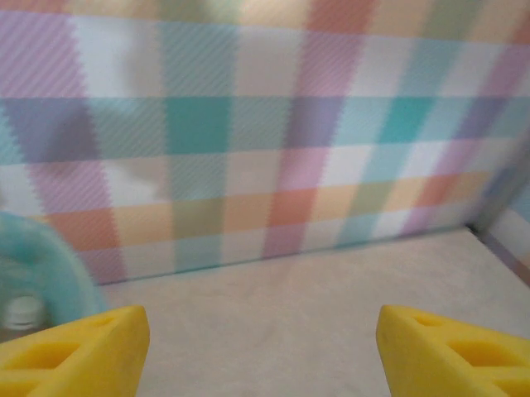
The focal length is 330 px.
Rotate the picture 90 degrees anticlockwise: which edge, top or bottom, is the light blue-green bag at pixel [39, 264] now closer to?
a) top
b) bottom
b)
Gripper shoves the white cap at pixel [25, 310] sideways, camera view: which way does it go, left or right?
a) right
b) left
b)
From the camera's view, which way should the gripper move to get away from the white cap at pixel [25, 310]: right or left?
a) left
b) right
b)
